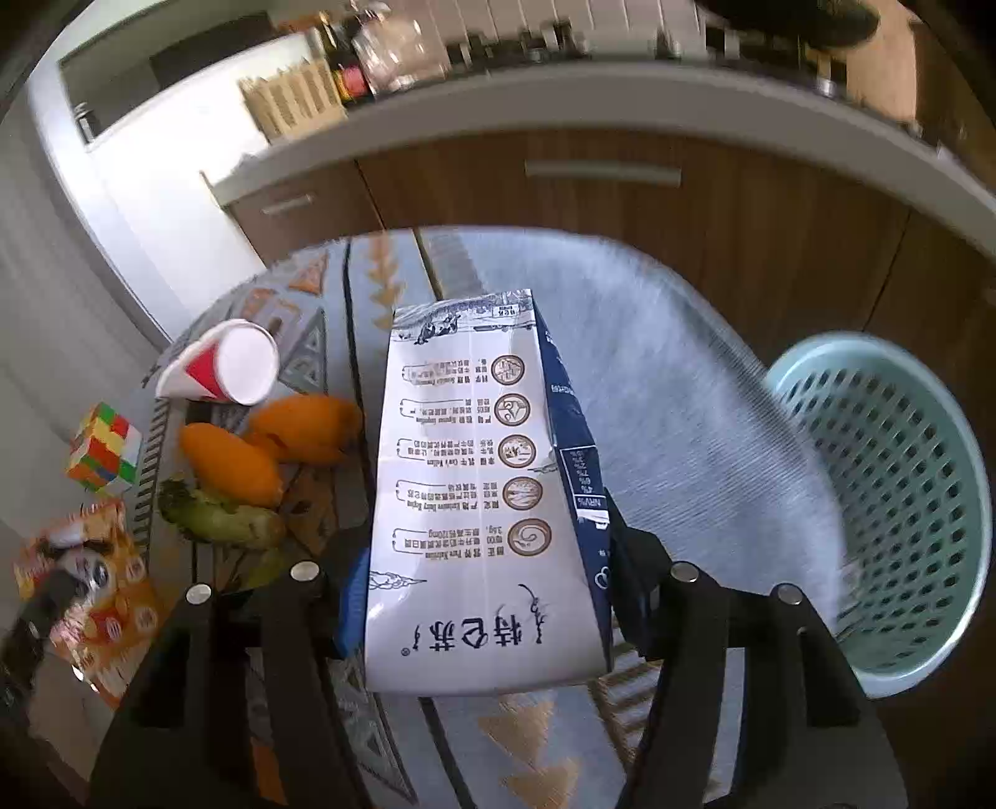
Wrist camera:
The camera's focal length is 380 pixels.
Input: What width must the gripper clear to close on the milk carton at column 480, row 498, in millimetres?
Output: Probably around 60 mm.
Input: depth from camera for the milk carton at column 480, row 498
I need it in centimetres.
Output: The milk carton at column 480, row 498 sits about 9.6 cm away.
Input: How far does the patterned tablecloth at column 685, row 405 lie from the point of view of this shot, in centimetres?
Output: 15.8 cm from the camera.
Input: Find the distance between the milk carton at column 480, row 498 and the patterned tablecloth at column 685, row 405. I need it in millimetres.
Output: My estimate is 111 mm.
